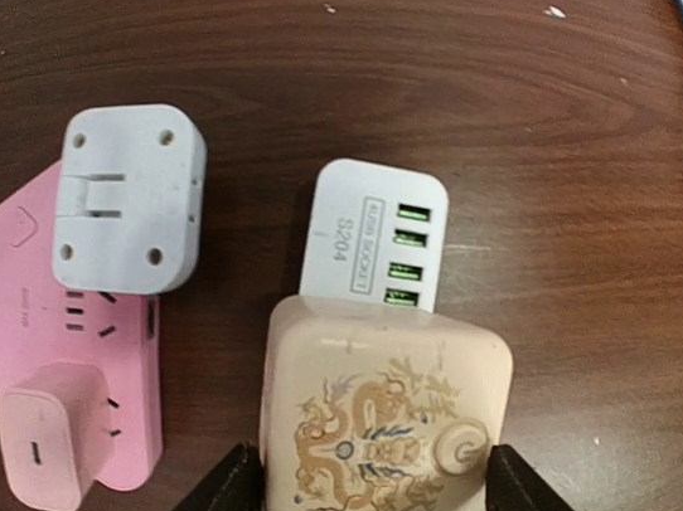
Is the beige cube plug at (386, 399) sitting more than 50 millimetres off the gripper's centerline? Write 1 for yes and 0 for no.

0

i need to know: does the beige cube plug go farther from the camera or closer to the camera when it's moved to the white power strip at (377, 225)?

Farther

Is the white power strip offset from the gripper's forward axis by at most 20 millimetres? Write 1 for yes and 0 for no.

0

